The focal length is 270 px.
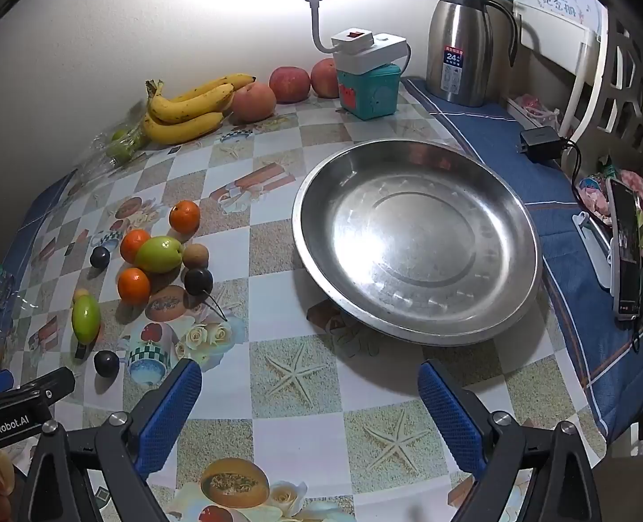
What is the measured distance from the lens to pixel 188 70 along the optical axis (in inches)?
15.70

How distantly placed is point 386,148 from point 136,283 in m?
0.302

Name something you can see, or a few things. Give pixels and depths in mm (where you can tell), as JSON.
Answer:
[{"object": "steel plate", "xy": [416, 240], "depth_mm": 247}, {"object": "thermos", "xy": [458, 42]}]

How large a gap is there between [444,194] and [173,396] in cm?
29.9

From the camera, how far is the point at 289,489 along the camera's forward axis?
0.446ft

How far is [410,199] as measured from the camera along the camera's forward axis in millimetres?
275

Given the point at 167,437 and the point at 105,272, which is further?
the point at 105,272

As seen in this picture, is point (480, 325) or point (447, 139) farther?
point (447, 139)

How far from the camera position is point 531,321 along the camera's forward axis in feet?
0.622

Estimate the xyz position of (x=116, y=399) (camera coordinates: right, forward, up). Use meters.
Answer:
(-0.193, 0.178, -0.126)

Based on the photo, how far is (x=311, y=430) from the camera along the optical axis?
0.164 m

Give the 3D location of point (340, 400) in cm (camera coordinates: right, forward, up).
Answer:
(1.5, 17.6, -9.9)

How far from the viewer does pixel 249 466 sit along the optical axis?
14.7 centimetres

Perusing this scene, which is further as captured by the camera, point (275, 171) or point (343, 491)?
point (275, 171)

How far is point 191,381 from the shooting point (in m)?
0.093

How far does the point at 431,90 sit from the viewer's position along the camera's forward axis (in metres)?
0.438

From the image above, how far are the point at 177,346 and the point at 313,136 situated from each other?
0.311 m

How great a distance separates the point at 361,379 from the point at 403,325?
0.165ft
